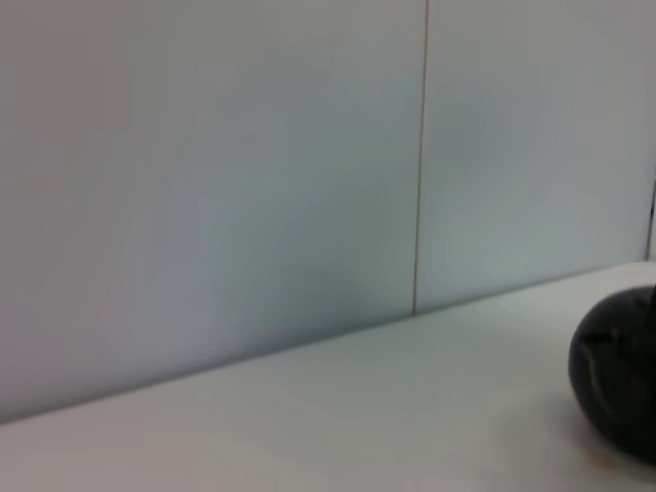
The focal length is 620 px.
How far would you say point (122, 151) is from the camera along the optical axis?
41.8 centimetres

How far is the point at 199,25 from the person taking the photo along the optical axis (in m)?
0.430

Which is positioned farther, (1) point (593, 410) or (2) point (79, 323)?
(2) point (79, 323)

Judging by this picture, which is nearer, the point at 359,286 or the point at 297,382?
the point at 297,382

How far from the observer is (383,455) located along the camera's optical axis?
0.357 m

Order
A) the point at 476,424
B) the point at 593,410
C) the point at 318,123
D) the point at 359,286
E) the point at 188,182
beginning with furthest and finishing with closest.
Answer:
the point at 359,286, the point at 318,123, the point at 188,182, the point at 476,424, the point at 593,410

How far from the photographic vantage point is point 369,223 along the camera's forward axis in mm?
549

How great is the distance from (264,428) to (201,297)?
12.6 cm

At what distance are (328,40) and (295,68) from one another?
0.037 metres

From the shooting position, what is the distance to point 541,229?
692mm

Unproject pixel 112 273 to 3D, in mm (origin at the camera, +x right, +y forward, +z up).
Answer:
(-143, 431, -17)

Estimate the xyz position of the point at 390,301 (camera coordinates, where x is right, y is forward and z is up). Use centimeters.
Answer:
(6.4, 58.3, -5.0)

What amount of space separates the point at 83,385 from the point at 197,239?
0.128 meters

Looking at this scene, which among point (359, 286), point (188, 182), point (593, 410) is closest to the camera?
point (593, 410)

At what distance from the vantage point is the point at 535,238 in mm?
690

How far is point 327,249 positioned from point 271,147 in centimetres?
10.3

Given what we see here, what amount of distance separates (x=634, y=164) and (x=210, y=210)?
0.564 m

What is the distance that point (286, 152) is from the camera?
48.7 cm

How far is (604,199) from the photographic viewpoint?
0.750 meters

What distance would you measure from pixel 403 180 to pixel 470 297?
0.164 m

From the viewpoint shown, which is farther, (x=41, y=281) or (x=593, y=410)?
(x=41, y=281)

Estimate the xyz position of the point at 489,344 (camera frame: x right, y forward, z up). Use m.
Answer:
(0.141, 0.526, -0.081)

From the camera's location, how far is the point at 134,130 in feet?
1.378
